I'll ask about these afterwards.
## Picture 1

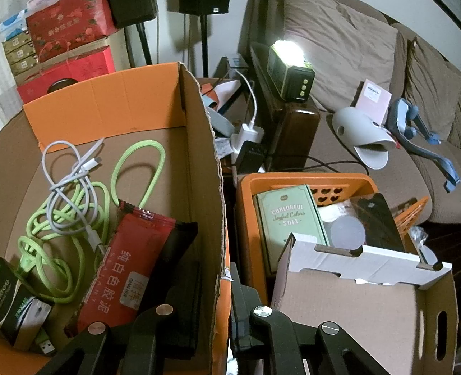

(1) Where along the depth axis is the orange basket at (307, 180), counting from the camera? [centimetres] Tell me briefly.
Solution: Looks like 33.0 cm.
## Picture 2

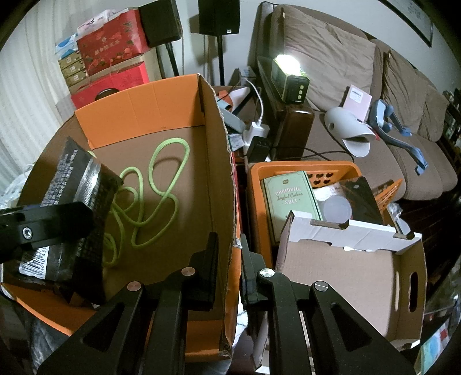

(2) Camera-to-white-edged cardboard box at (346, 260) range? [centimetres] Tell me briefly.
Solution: Roughly 20.5 cm.
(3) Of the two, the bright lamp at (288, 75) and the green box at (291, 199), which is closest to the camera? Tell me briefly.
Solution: The green box.
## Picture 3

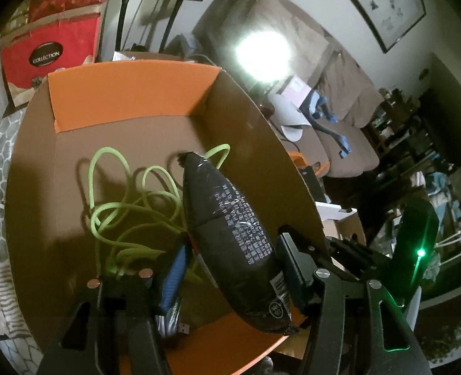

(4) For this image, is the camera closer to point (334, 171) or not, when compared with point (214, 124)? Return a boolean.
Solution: False
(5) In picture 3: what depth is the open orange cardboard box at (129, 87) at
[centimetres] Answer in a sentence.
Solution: The camera is 18.4 cm from the open orange cardboard box at (129, 87).
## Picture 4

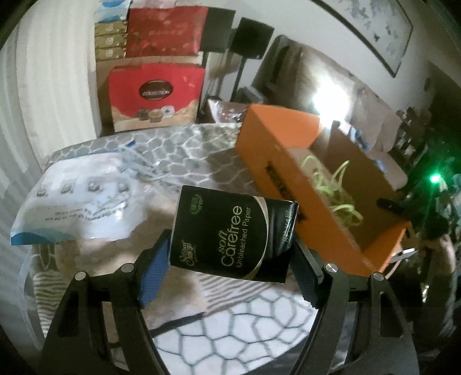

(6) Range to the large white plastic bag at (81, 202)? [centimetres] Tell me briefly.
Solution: 13.3 cm from the camera.
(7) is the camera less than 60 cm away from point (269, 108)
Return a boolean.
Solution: True
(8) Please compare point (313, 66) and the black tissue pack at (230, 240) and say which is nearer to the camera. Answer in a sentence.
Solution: The black tissue pack at (230, 240) is the nearer one.
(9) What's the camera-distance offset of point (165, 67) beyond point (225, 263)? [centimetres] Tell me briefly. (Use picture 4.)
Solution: 35.5 cm farther.
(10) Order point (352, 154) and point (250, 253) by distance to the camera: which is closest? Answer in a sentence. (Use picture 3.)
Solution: Point (250, 253) is nearer the lens.
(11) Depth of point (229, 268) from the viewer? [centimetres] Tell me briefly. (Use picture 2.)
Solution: Around 7.5 cm.
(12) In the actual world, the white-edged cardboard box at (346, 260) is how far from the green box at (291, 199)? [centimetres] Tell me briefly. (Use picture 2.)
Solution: Straight line: 13.4 cm.
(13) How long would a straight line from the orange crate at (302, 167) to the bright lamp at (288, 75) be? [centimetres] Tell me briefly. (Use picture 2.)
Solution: Roughly 21.3 cm.
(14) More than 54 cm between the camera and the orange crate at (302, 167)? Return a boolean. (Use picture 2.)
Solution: False
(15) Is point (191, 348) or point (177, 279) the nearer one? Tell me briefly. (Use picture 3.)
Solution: Point (177, 279), by the look of it.
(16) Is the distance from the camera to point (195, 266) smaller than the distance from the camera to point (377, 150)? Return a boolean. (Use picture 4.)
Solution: True
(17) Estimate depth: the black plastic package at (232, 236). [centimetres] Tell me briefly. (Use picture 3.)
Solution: Maybe 9.9 cm.
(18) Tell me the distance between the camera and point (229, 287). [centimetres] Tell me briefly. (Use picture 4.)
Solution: Estimated at 17.2 cm.
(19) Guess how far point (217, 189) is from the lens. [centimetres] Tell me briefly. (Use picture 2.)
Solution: 16.2 cm from the camera.
